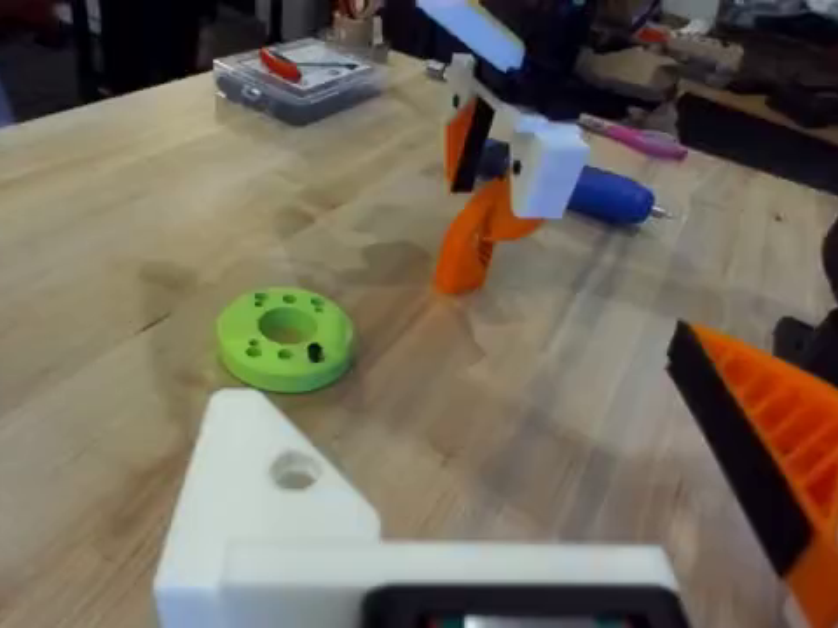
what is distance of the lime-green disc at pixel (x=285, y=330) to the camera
0.428 m
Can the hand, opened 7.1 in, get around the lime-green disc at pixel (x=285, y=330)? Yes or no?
Yes
